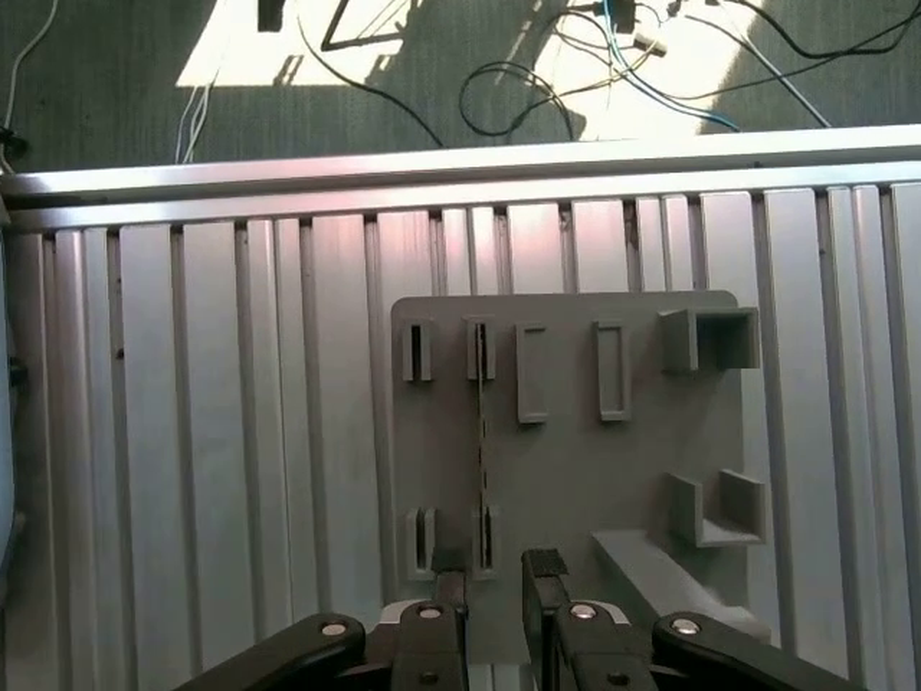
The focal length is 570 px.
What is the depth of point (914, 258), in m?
0.35
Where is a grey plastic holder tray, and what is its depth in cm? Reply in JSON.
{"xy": [612, 392], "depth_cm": 32.9}
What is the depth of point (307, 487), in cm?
34.3
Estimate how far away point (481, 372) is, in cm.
31.6
